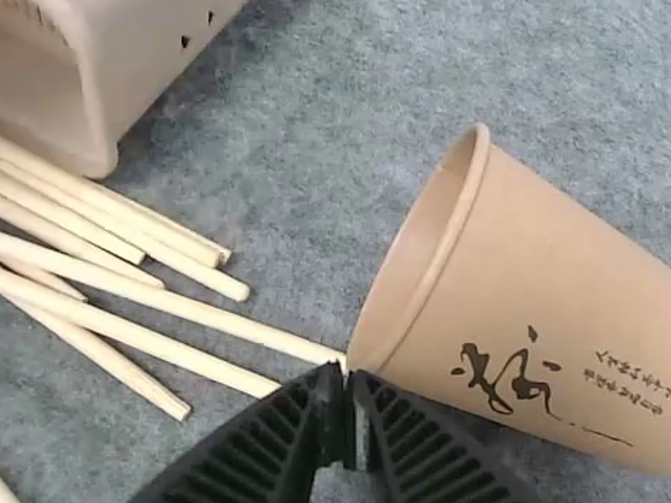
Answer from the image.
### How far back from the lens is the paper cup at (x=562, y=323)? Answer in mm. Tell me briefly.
About 126mm.

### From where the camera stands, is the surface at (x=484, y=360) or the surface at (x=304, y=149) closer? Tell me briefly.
The closer one is the surface at (x=484, y=360).

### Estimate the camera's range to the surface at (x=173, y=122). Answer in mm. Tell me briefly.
About 181mm.

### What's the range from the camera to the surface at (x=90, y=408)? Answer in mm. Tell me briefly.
Roughly 159mm from the viewpoint.

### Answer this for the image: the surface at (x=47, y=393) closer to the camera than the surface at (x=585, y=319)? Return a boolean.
False

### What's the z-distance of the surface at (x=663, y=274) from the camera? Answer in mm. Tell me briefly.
The surface at (x=663, y=274) sits about 138mm away.

